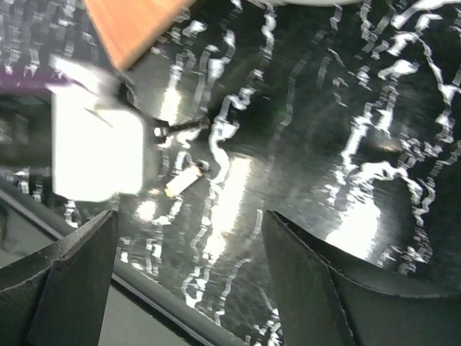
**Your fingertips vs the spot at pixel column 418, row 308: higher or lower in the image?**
higher

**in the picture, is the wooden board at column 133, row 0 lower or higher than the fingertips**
higher

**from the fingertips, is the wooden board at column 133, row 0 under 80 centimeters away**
yep

